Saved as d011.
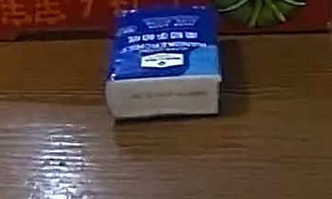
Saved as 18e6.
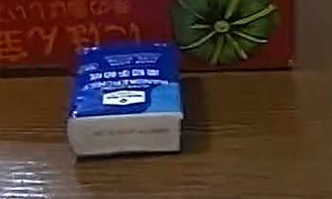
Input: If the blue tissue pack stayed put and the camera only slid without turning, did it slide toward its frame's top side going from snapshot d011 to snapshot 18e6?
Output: yes
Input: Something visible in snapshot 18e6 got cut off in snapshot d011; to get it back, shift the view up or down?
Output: up
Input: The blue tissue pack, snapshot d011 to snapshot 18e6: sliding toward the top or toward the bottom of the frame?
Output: toward the bottom
